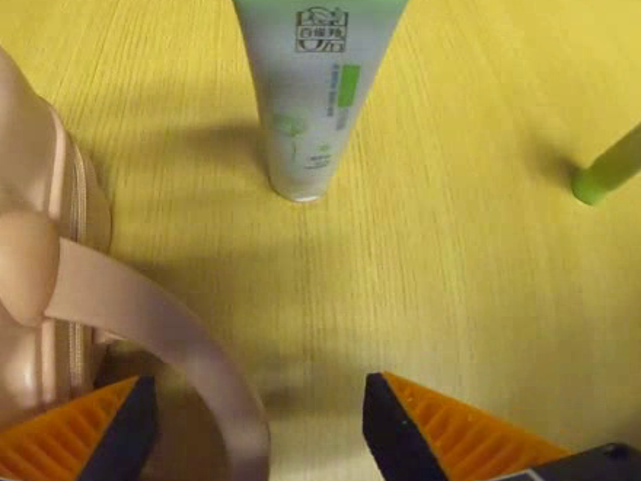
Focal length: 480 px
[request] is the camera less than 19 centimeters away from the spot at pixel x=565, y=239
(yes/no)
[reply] No
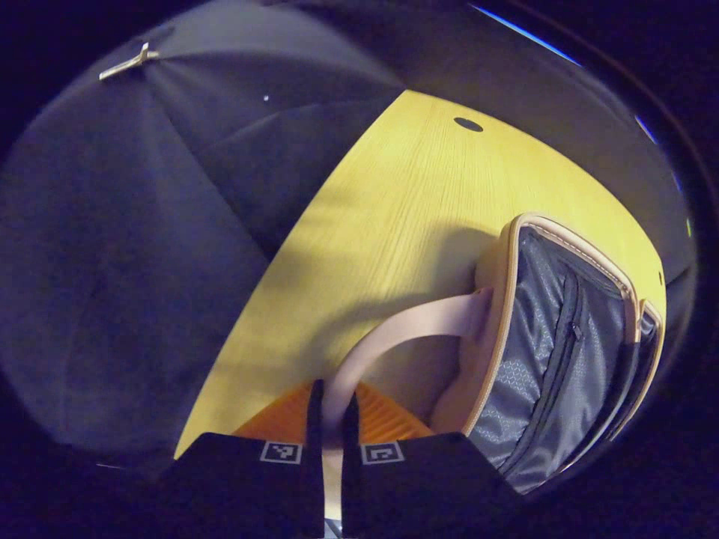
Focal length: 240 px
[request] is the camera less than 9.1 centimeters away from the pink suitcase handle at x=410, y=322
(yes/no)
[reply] No
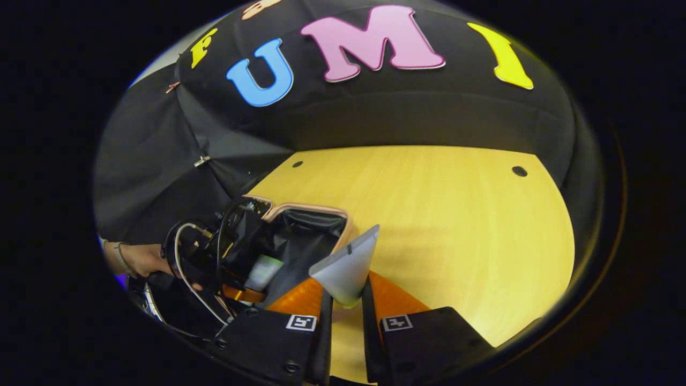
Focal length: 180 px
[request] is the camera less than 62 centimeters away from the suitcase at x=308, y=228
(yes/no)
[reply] Yes
